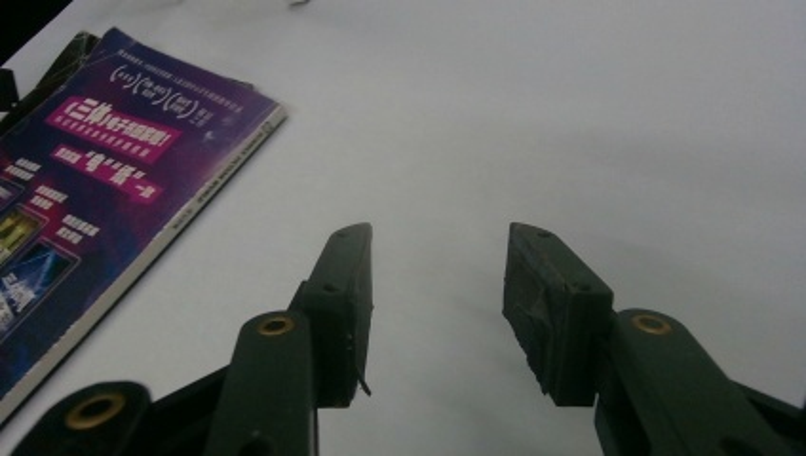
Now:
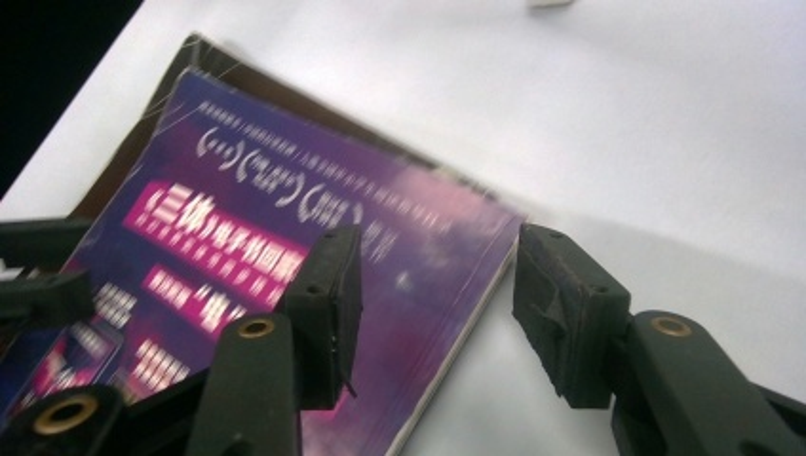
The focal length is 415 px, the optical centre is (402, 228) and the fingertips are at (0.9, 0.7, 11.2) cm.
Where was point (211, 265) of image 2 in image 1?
[102, 139]
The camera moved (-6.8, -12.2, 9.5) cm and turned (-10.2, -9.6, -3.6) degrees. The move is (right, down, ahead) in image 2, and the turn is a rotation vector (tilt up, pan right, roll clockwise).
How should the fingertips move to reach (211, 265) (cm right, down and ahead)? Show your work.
Match in image 1: (102, 139)
Lens distortion: small
Corrected for the turn = (102, 139) rotated by (10.2, 9.6, 3.6) degrees = (192, 55)
Disparity in y = 55 − 265 = -210 px
Pixels from centre = 55 − 228 = -173 px
Depth = (focal length × move down − pixels from centre × move ahead) / disparity = (415 × (-12.2) − (-173) × 9.5) / (-210) = (-5063 − (-1643.5)) / (-210) = -3419.5 / (-210) = 16.3 cm
Right of the camera = (x − centre x) × depth / focal length = (211 − 402) × 16.3 / 415 = -7.5 cm
Down from the camera = (y − centre y) × depth / focal length = (265 − 228) × 16.3 / 415 = 1.5 cm
Offset = (right, down, depth) − fingertips = (-7.5, 1.5, 16.3) − (0.9, 0.7, 11.2) = (-8.4, 0.8, 5.1) cm
Between the fingers? no
